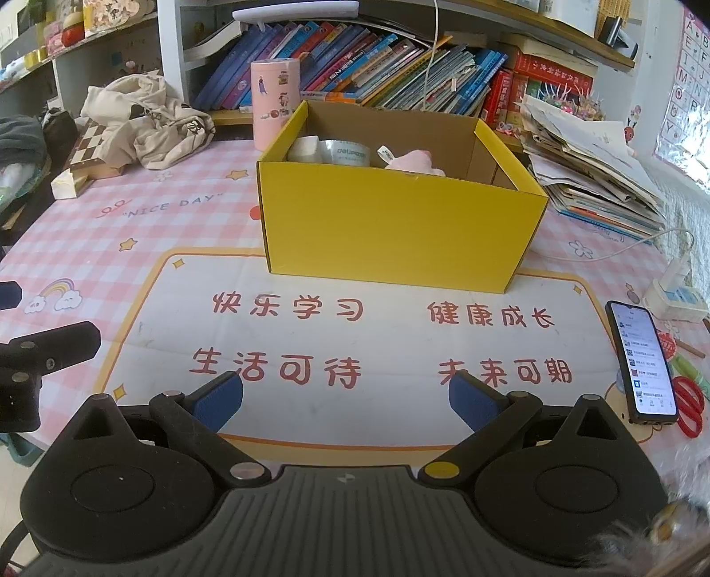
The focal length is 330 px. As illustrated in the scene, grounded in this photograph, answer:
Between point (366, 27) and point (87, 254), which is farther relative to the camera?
point (366, 27)

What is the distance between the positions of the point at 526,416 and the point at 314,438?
0.172m

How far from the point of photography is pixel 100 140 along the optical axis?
0.465m

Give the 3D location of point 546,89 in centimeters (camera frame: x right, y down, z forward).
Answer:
(44.4, -45.1, 52.0)

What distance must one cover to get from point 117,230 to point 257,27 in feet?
1.594

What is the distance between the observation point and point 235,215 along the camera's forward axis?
395 mm

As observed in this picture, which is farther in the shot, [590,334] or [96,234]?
[96,234]

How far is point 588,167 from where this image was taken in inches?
15.75

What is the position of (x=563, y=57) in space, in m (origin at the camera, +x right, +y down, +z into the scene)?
(0.475, -0.514, 0.453)

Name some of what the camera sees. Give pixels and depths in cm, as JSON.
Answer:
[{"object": "yellow box", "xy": [399, 231], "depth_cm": 27.5}]

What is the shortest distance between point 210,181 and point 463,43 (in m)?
0.558

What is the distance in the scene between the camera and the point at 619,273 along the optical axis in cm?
36.6

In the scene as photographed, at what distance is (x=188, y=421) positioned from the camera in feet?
0.232

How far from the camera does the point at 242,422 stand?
0.220m

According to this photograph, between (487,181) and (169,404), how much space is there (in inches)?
15.65

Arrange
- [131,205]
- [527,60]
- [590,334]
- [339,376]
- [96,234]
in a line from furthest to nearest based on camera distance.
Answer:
[527,60] > [131,205] > [96,234] > [590,334] > [339,376]

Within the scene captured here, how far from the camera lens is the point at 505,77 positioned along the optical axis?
0.516 meters

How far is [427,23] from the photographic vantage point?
523 millimetres
